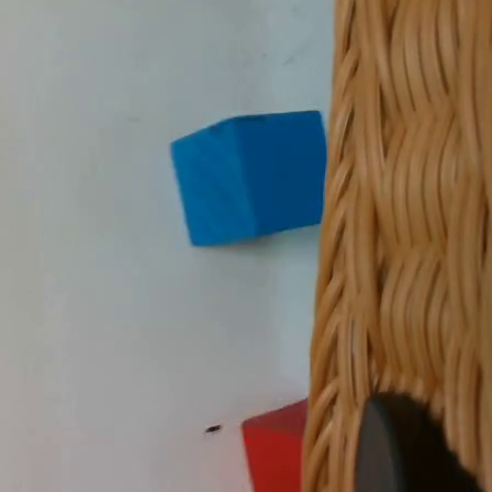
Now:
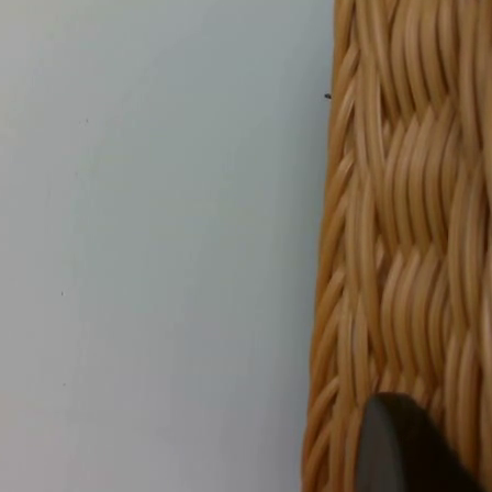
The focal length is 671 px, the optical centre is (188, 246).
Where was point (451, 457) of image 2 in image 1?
on the gripper
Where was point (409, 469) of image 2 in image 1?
on the gripper
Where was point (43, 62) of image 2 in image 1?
out of view
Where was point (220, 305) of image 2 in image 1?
out of view
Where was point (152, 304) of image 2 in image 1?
out of view
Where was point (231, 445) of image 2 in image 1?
out of view
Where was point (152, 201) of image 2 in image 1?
out of view
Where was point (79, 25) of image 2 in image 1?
out of view
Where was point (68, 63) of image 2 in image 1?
out of view
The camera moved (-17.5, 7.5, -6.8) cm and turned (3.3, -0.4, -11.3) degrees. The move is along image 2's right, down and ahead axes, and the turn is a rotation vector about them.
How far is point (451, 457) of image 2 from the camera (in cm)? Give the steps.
In image 1: it moves with the camera, so can't triangulate
Depth ≈ 8.9 cm
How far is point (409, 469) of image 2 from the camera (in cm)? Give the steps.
In image 1: it moves with the camera, so can't triangulate
Depth ≈ 8.7 cm
